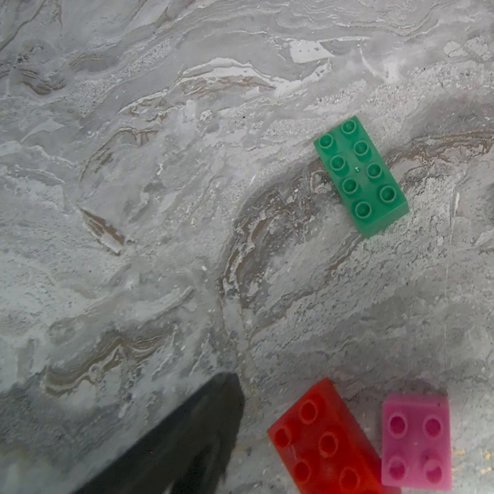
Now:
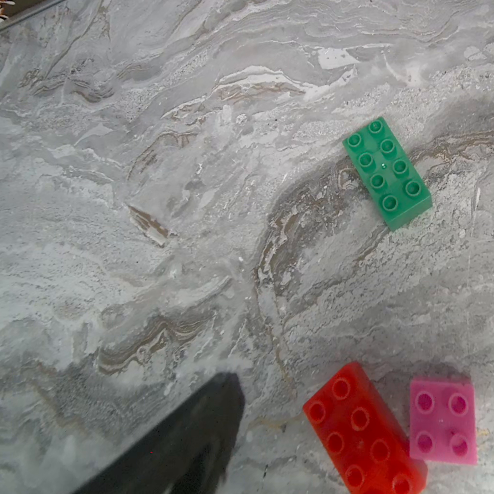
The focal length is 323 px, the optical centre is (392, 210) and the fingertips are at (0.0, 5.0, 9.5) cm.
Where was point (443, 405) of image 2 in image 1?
[416, 428]
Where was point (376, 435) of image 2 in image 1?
[345, 462]
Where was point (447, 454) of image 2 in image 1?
[421, 481]
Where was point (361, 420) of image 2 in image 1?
[329, 446]
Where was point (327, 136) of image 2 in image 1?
[298, 135]
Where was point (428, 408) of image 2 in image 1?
[401, 432]
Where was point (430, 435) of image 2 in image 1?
[402, 460]
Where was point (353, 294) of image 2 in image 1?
[325, 305]
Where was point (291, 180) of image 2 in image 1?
[259, 183]
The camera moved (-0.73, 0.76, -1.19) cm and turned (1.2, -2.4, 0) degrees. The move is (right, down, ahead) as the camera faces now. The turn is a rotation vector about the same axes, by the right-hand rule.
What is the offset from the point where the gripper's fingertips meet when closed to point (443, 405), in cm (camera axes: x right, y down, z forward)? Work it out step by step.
Match in image 1: (416, 428)
Lens distortion: small
With the camera's turn undone = (416, 428) rotated by (-1.2, 2.4, 0) degrees = (430, 439)
Parallax in y = 439 - 405 = 34 px
Pixels from centre = 439 - 210 = 229 px
Depth = (focal length · move down - pixels from centre · move ahead) / parallax = (323 · 0.76 - 229 · (-1.19)) / 34 = (245.48 - (-272.51)) / 34 = 517.99 / 34 = 15.2 cm
Right of the camera ≈ 2.4 cm
Down from the camera ≈ 8.7 cm
Offset = (right, down, depth) - fingertips = (2.4, 8.7, 15.2) - (0.0, 5.0, 9.5) = (2.4, 3.7, 5.7) cm
Is that point where the fingertips would close? no
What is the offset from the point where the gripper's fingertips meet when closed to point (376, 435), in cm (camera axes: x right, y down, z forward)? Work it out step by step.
Match in image 1: (345, 462)
Lens distortion: small
With the camera's turn undone = (345, 462) rotated by (-1.2, 2.4, 0) degrees = (358, 472)
Parallax in y = 472 - 435 = 37 px
Pixels from centre = 472 - 210 = 262 px
Depth = (focal length · move down - pixels from centre · move ahead) / parallax = (323 · 0.76 - 262 · (-1.19)) / 37 = (245.48 - (-311.78)) / 37 = 557.26 / 37 = 15.1 cm
Right of the camera ≈ -0.7 cm
Down from the camera ≈ 9.9 cm
Offset = (right, down, depth) - fingertips = (-0.7, 9.9, 15.1) - (0.0, 5.0, 9.5) = (-0.7, 4.9, 5.6) cm
Is that point where the fingertips would close? no
